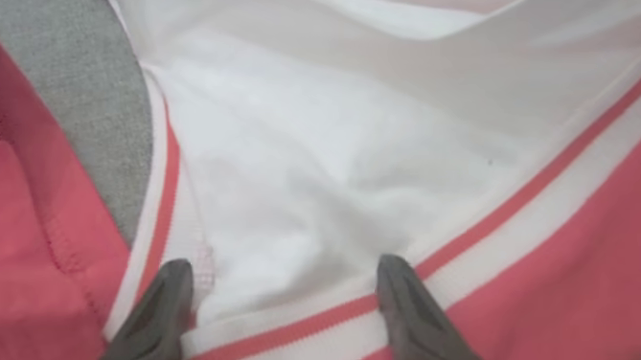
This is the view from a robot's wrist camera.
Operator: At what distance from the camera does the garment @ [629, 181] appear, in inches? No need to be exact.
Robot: 4 inches.
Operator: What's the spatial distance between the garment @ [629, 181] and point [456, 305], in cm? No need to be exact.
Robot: 5 centimeters.
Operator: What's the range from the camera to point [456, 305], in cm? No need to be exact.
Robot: 10 centimeters.
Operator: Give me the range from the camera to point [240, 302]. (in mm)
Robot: 94 millimeters.
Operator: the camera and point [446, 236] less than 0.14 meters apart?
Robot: Yes.
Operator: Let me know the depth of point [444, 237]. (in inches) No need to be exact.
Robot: 4 inches.
